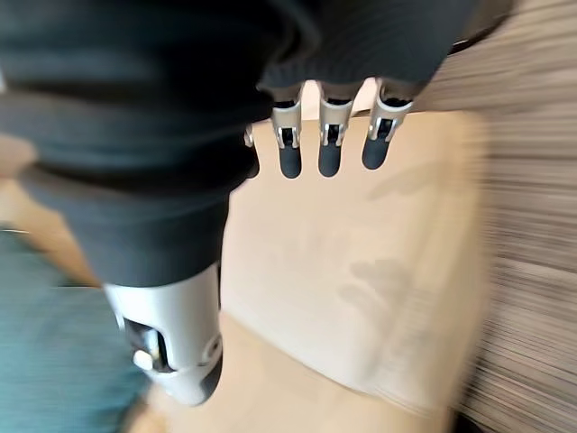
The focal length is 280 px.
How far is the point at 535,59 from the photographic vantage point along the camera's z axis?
618 mm

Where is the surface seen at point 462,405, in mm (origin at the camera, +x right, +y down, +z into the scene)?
(317, 297, 483)

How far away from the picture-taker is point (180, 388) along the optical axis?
7.5 cm

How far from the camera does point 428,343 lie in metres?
0.253

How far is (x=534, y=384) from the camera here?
442mm

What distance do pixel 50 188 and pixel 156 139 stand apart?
0.021 meters

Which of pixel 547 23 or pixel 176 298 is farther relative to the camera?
pixel 547 23

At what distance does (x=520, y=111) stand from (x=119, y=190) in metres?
0.807

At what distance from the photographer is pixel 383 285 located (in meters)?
0.257

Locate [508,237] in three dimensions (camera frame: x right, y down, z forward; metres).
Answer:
(0.435, 0.014, 0.532)

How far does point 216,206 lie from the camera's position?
6.4 cm

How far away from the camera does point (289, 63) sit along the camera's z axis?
69mm

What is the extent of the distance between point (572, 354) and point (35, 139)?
0.663 metres

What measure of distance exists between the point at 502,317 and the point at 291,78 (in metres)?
0.604

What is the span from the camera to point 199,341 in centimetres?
7.5

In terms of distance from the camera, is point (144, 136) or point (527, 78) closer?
point (144, 136)

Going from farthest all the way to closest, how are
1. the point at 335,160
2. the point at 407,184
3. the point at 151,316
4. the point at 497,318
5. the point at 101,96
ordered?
the point at 497,318, the point at 407,184, the point at 335,160, the point at 151,316, the point at 101,96

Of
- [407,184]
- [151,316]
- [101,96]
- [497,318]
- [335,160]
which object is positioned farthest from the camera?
[497,318]

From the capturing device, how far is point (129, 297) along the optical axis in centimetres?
6.5

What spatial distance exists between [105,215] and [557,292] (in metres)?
0.658

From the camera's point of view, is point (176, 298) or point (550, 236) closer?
point (176, 298)

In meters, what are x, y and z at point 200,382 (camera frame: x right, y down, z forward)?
(-0.020, 0.041, 0.077)
